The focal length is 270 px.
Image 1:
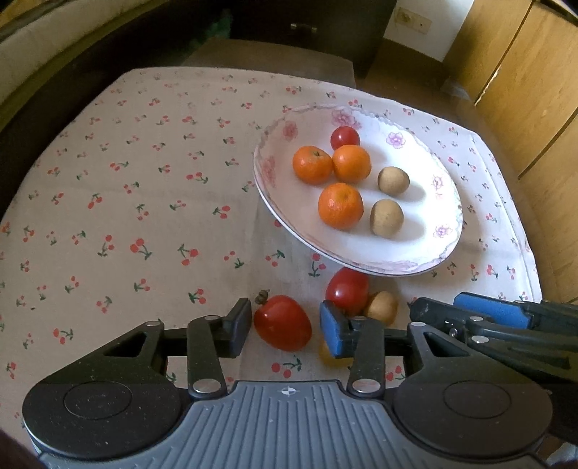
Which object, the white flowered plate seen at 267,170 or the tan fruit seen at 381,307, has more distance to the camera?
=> The white flowered plate.
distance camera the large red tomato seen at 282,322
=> 5.7 inches.
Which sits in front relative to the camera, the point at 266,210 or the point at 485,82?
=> The point at 266,210.
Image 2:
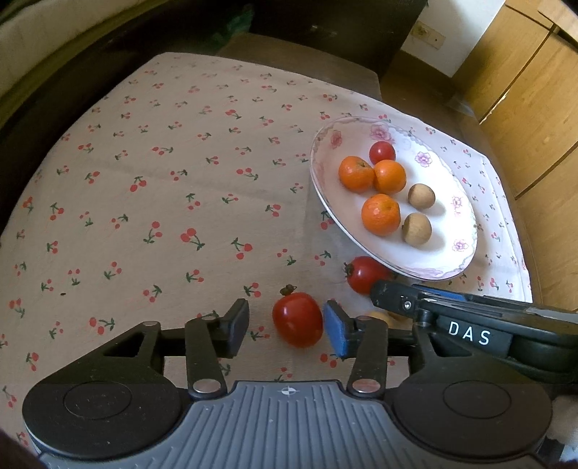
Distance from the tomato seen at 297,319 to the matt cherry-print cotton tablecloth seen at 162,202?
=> 5.2 inches.
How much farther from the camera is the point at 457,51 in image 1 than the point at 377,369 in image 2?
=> 30.9 inches.
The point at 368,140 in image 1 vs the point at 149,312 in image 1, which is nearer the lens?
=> The point at 149,312 in image 1.
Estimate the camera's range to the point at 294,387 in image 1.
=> 2.4 inches.
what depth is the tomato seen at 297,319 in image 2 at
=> 5.8 inches.
